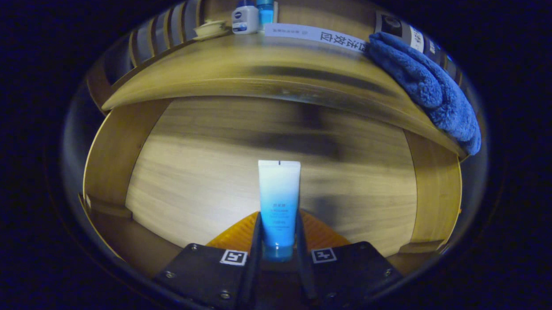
[request] ok so the countertop near 240,70 and the open wooden drawer near 201,180, which one is further away from the camera in this shot
[reply] the open wooden drawer
[request] Say which is nearer to the lens: point 256,136 or point 251,79.
[reply] point 251,79
[request] Say the depth of point 320,196. (in mm) Roughly is fine.
[reply] 158 millimeters
